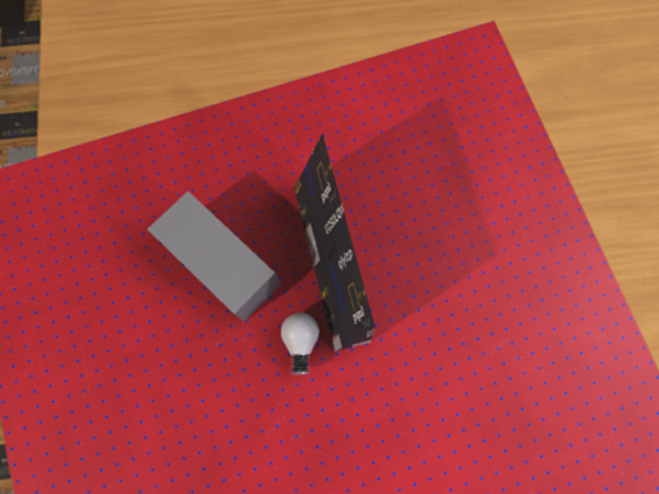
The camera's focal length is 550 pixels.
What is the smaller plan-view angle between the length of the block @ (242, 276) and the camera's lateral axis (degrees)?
44
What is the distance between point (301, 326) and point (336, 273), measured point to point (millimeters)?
47
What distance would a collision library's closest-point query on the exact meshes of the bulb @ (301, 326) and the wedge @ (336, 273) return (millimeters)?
11
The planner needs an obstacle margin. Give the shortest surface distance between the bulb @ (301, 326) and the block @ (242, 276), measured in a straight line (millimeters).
25
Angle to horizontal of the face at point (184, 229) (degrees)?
0
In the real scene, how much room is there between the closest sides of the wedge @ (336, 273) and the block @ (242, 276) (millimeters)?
28
